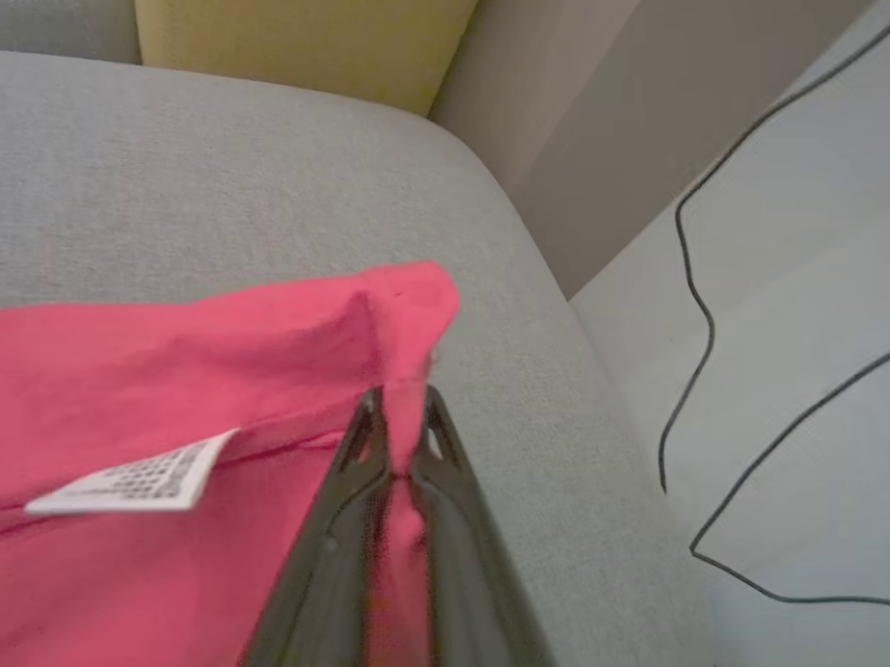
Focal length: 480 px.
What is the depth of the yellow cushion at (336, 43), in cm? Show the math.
Actual size ~ 30.4 cm
Edges: (141, 43), (457, 43)
Size in pixels = 457 - 141 = 316 px
Depth = focal length * actual size / size in pixels = 480 * 30.4 / 316 = 46.2 cm
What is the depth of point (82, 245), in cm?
23.5
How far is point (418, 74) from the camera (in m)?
0.484
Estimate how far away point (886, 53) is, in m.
0.391
